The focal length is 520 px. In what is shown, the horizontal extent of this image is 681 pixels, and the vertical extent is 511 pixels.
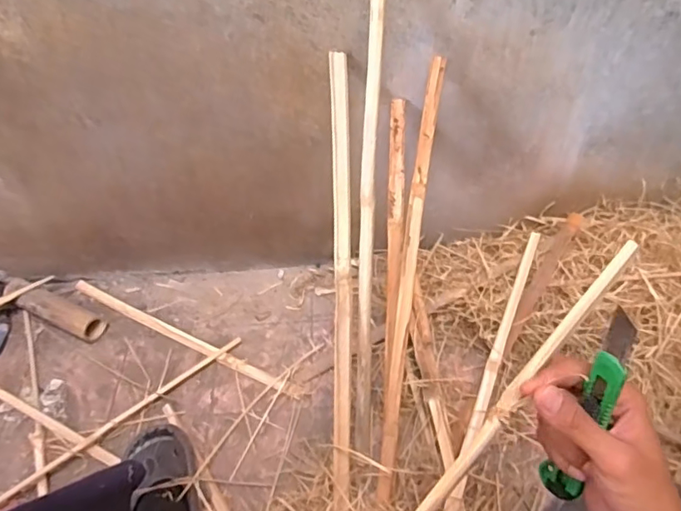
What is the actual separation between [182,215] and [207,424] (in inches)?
16.54

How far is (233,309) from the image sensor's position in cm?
120.8

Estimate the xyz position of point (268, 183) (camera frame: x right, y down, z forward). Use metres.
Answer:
(-0.140, -0.146, 1.037)

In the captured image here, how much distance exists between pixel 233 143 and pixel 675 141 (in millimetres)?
853

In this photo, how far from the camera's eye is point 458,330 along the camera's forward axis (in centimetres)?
109.9

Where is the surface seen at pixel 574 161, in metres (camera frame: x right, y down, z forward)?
(0.476, -0.191, 1.013)

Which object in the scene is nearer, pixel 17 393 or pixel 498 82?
pixel 498 82

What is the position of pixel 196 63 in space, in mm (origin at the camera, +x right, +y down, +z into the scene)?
(-227, -308, 823)

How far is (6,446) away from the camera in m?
1.05

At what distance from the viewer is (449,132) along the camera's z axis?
949mm

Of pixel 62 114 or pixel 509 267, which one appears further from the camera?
pixel 509 267

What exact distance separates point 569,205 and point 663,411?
1.435 feet

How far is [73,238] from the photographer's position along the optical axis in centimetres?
117.7

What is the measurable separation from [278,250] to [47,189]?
47.7 centimetres

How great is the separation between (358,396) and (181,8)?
2.230ft

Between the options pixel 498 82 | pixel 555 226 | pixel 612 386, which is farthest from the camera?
pixel 555 226

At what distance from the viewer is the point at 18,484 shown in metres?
1.00

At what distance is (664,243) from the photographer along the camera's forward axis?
967 mm

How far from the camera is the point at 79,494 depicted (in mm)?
641

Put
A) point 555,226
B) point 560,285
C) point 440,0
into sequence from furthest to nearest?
point 555,226 > point 560,285 > point 440,0

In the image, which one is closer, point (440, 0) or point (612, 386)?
point (612, 386)

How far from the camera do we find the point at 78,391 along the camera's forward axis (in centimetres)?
111.9

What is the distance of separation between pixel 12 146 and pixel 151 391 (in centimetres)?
53.0
